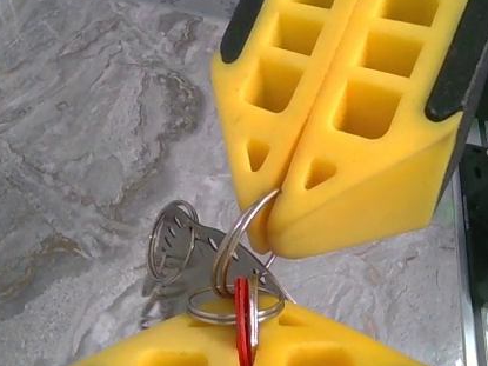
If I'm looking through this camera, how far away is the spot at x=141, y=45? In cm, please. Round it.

59 centimetres

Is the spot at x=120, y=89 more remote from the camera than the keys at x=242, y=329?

yes

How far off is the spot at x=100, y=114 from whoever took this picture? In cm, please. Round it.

51 centimetres

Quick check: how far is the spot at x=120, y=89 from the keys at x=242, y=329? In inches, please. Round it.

20 inches

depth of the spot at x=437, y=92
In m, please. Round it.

0.08 metres

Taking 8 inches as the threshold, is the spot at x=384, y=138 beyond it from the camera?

no

